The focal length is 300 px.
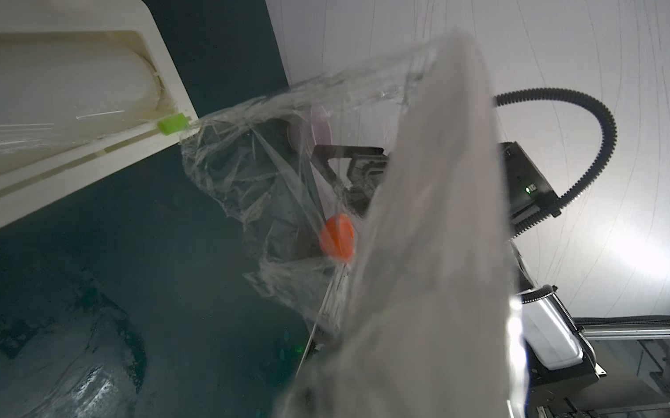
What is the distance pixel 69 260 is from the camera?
0.23m

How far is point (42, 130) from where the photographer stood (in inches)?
8.53

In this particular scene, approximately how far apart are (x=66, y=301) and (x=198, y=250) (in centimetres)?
12.5

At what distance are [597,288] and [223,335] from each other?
832mm

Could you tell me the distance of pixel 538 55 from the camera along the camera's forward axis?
53.8 cm

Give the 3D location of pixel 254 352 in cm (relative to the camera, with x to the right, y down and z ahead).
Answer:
(-10.7, 18.3, 40.9)

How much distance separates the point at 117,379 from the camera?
244 mm

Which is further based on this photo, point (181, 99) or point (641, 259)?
point (641, 259)

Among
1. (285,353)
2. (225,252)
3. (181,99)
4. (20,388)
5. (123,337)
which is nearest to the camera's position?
(20,388)

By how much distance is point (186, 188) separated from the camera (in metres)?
0.33

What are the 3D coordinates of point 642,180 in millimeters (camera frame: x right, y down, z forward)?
(644, -56, 566)

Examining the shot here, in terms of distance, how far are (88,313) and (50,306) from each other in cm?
2.5

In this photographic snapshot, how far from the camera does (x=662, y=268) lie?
0.61 metres

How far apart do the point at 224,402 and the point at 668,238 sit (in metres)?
0.91

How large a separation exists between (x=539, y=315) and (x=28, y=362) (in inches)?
18.32

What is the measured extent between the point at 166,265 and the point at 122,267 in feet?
0.14

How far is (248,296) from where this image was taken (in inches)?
16.24

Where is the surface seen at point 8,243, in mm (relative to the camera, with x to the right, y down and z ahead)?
(-197, 20, 197)

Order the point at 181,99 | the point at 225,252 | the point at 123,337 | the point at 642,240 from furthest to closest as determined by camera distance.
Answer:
the point at 642,240, the point at 225,252, the point at 181,99, the point at 123,337

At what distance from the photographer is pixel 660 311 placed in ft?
2.13

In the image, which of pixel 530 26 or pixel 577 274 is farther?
pixel 577 274

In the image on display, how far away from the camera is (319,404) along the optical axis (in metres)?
0.06

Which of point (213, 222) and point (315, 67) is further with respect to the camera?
point (315, 67)
